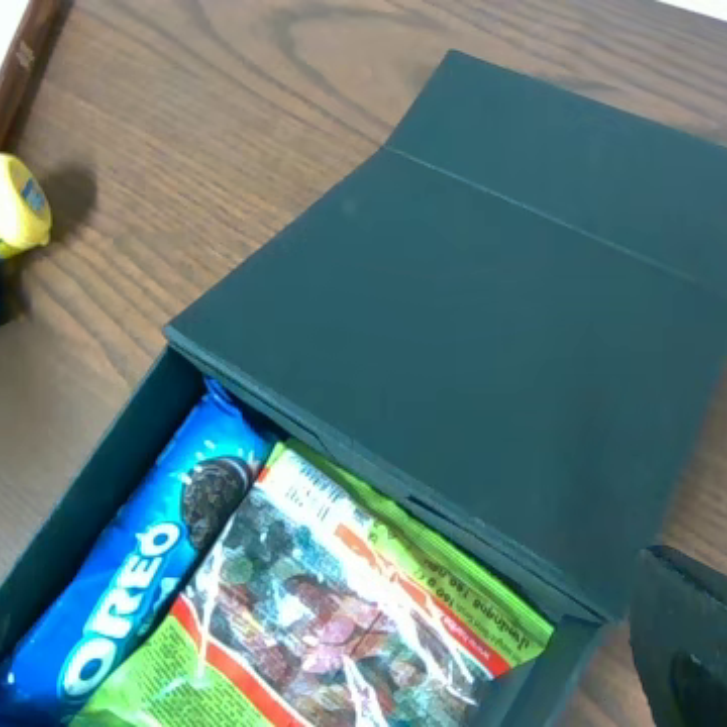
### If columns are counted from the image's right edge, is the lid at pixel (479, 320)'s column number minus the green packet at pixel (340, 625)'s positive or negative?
Negative

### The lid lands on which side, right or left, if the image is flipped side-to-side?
Left

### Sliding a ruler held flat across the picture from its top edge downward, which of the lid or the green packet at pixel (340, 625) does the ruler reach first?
The lid

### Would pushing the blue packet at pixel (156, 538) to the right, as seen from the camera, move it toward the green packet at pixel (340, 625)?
Yes

